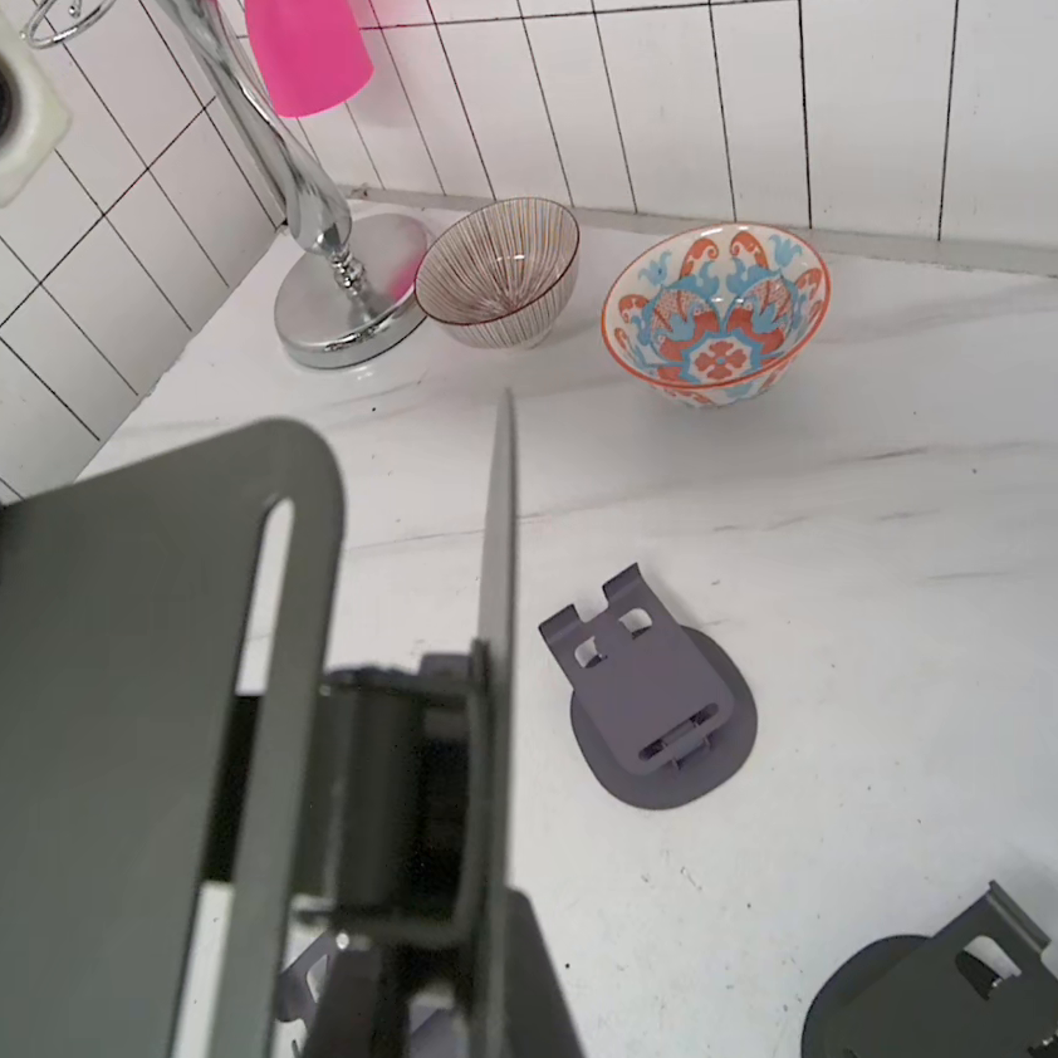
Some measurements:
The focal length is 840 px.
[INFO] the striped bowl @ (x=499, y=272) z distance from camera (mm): 585
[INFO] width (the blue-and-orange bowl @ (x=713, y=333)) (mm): 110
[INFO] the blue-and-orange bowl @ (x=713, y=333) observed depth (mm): 496
